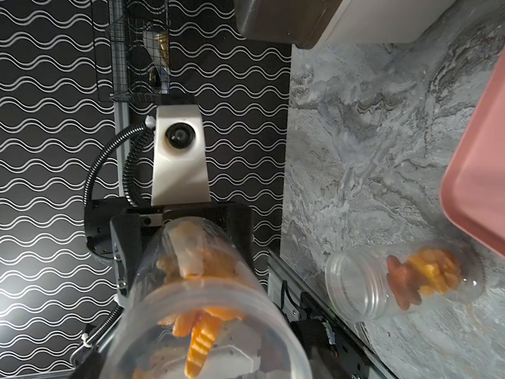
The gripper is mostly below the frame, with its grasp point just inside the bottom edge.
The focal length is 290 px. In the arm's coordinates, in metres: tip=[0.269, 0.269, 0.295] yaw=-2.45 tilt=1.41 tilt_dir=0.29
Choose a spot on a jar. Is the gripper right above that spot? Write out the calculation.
Jar: pixel (419, 275)
Where the gripper would land: right of the image
Gap right in the image ~ -0.143 m
Gap up in the image ~ -0.023 m
Image right, in the arm's axes = (cos(yaw), sin(yaw)) = (cos(-2.45), sin(-2.45)) = (-0.770, -0.638)
Image up, in the arm's axes = (-sin(yaw), cos(yaw)) = (0.638, -0.770)
Move = gap right * image right + gap up * image up = -0.143 * (-0.770, -0.638) + (-0.023) * (0.638, -0.770) = (0.095, 0.109) m
Target = tip + move = (0.269, 0.269) + (0.095, 0.109) = (0.364, 0.378) m
Distance to move = sqrt(0.095**2 + 0.109**2) = 0.145 m
Lined up (within 0.02 m)? 0.145 >= 0.02, so no
